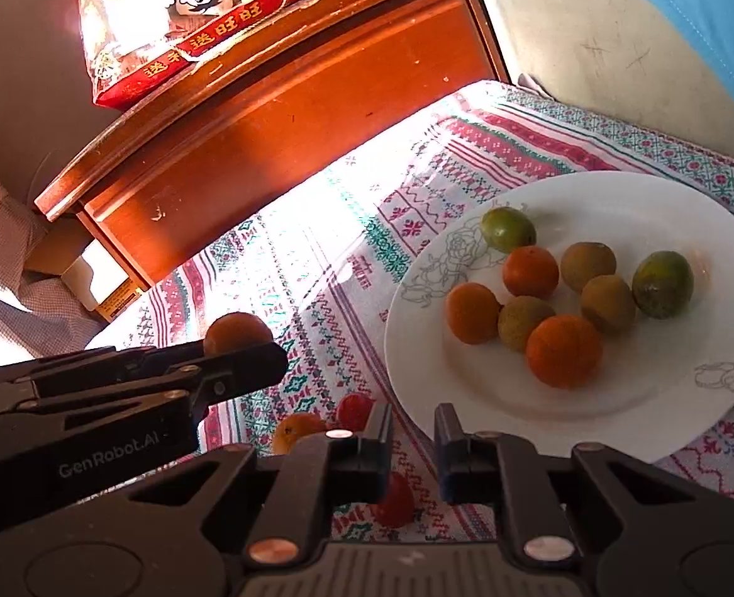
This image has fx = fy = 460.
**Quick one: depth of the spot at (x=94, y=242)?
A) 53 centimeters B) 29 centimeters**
A) 53 centimeters

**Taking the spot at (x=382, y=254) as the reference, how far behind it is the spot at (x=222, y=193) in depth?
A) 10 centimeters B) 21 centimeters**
A) 10 centimeters

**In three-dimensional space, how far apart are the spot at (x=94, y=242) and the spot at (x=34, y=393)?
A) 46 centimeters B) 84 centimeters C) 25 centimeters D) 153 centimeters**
A) 46 centimeters

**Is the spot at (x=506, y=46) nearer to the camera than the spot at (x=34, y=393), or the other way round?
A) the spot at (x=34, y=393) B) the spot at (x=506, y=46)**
A) the spot at (x=34, y=393)

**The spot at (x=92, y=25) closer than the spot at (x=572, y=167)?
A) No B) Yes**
A) No

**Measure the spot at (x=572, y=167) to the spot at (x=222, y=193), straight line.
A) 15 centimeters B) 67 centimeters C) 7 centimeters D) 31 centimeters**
D) 31 centimeters

